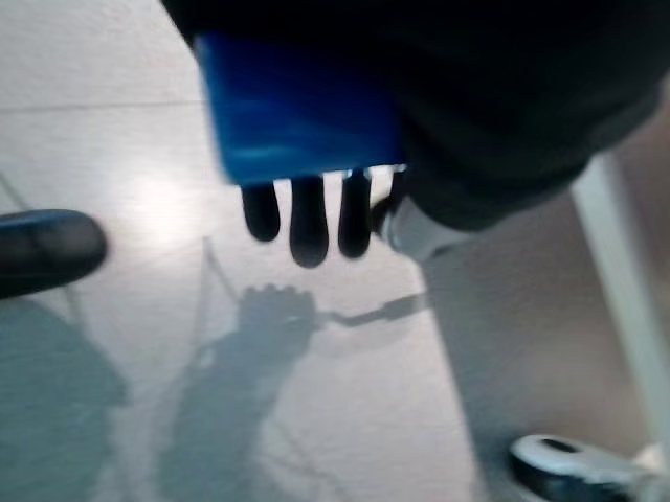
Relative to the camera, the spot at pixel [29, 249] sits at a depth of 29 cm.
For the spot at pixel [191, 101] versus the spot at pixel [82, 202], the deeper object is the spot at pixel [191, 101].
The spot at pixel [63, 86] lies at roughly 34 cm from the camera.
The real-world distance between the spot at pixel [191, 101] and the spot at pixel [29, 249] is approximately 23 cm.
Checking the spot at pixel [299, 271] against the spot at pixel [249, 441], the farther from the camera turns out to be the spot at pixel [299, 271].
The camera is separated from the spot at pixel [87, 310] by 32 cm.
